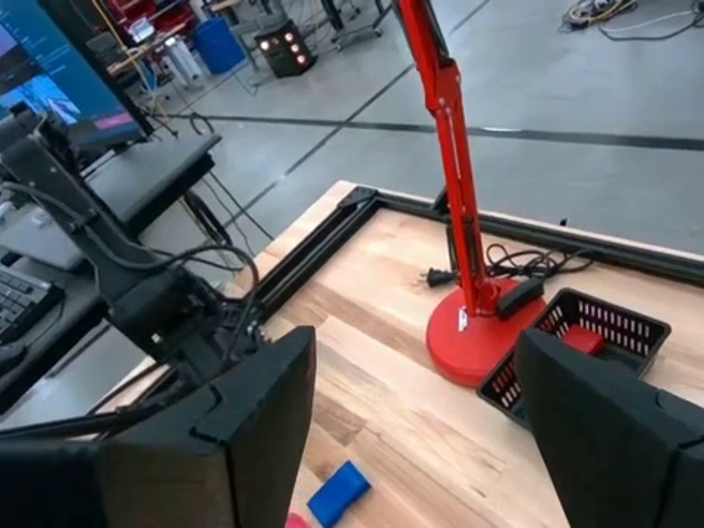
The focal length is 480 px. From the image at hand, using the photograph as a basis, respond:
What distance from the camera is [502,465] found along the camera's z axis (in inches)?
17.74

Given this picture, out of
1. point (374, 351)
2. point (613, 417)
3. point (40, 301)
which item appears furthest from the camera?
point (40, 301)

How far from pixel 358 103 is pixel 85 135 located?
3.069m

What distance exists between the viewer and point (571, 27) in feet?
10.329

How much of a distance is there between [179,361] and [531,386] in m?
0.463

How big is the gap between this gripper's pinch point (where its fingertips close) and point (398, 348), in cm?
51.9

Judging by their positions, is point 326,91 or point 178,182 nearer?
point 178,182

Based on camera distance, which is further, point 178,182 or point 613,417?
point 178,182

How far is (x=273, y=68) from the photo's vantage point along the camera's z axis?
5408 mm

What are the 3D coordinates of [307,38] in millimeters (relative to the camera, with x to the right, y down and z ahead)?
(-511, -2612, 5539)

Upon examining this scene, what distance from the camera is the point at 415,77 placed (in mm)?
3740

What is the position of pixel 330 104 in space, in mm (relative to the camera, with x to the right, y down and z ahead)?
(-176, -1370, 4110)

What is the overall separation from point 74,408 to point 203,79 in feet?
17.046

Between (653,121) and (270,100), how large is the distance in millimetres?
3854

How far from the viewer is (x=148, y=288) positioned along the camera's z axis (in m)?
0.468

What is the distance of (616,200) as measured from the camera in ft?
6.009

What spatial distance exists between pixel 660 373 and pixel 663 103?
7.297ft

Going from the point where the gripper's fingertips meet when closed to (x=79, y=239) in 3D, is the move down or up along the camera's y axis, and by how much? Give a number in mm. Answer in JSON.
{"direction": "up", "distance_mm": 43}

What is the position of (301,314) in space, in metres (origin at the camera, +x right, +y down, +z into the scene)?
(-0.079, 0.080, 0.759)

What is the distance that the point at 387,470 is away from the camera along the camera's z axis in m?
0.503

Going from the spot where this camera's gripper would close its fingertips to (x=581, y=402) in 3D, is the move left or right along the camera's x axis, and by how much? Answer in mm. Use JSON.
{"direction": "right", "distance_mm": 22}

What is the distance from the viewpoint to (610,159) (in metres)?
2.021

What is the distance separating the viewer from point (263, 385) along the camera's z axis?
7.5cm

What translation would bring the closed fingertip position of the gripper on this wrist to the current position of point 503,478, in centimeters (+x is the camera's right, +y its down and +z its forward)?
(12.9, 18.5, 33.3)

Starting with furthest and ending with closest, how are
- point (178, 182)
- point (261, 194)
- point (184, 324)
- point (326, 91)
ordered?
point (326, 91) > point (261, 194) > point (178, 182) > point (184, 324)

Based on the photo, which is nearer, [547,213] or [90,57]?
[90,57]

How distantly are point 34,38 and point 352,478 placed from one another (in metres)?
0.911
